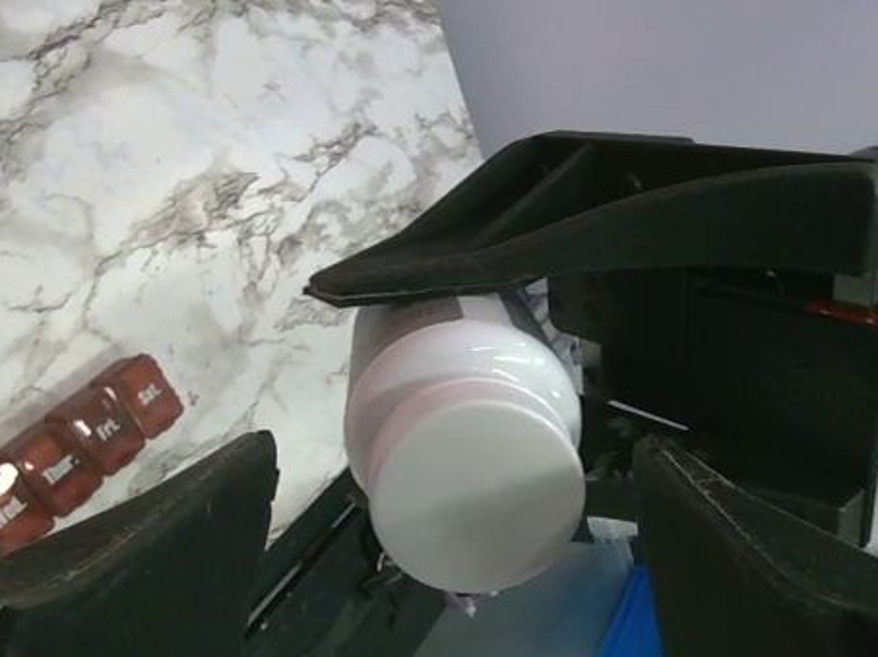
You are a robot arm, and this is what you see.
Is the white bottle less than 30 millimeters away from the gripper tips or not? Answer yes or no.

yes

What's the horizontal offset of the white cap from the tool tip in this view?

right 5 millimeters

